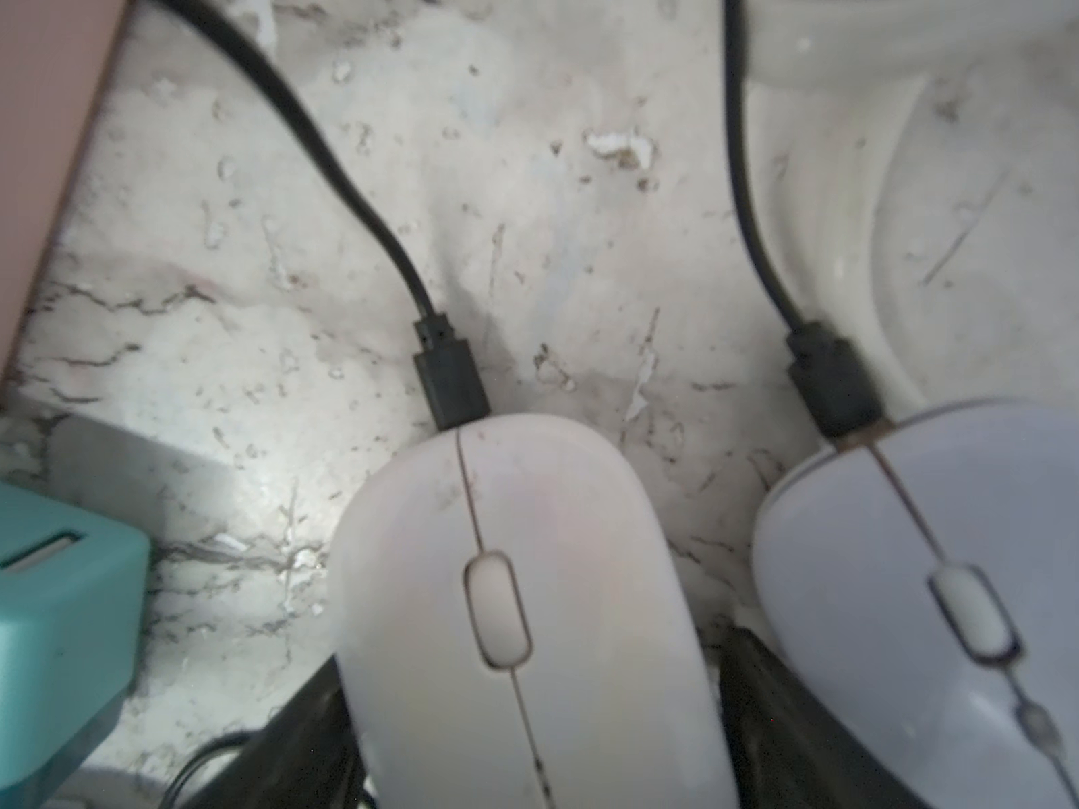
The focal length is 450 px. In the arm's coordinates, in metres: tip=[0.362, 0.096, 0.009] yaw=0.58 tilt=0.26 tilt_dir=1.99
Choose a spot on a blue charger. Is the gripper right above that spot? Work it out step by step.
Blue charger: at (16, 577)
Where the gripper would land: (541, 651)
Error right in the image: about -0.083 m
Error up in the image: about 0.029 m
Image right, in the arm's axes = (cos(yaw), sin(yaw)) = (cos(0.58), sin(0.58)) = (0.836, 0.548)
Image up, in the arm's axes = (-sin(yaw), cos(yaw)) = (-0.548, 0.836)
Move = error right * image right + error up * image up = -0.083 * (0.836, 0.548) + 0.029 * (-0.548, 0.836) = (-0.085, -0.021) m
New position = tip + move = (0.362, 0.096) + (-0.085, -0.021) = (0.277, 0.075) m
Length of the move = sqrt((-0.085)^2 + (-0.021)^2) = 0.088 m
Lined up (within 0.02 m)? 0.088 >= 0.02, so no
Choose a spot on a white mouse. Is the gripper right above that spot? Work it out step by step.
White mouse: at (969, 554)
Where the gripper would land: (541, 651)
Error right in the image: about 0.061 m
Error up in the image: about 0.037 m
Image right, in the arm's axes = (cos(yaw), sin(yaw)) = (cos(0.58), sin(0.58)) = (0.836, 0.548)
Image up, in the arm's axes = (-sin(yaw), cos(yaw)) = (-0.548, 0.836)
Move = error right * image right + error up * image up = 0.061 * (0.836, 0.548) + 0.037 * (-0.548, 0.836) = (0.031, 0.064) m
New position = tip + move = (0.362, 0.096) + (0.031, 0.064) = (0.393, 0.160) m
Length of the move = sqrt(0.031^2 + 0.064^2) = 0.071 m
Lined up (within 0.02 m)? 0.071 >= 0.02, so no
